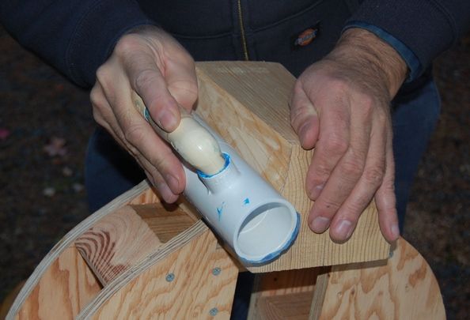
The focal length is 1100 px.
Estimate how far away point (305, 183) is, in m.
0.888
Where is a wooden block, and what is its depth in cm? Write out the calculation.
Position in the image: (277, 155)
Endpoints: (217, 62), (346, 262)
Size in the image = sqrt((346 - 217)^2 + (262 - 62)^2) = 238 px
Physical size: about 20.0 cm
Distance = focal length * physical size / size in the image = 1100 * 20.0 / 238 = 92.4 cm
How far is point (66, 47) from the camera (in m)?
1.141
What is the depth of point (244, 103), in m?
0.927
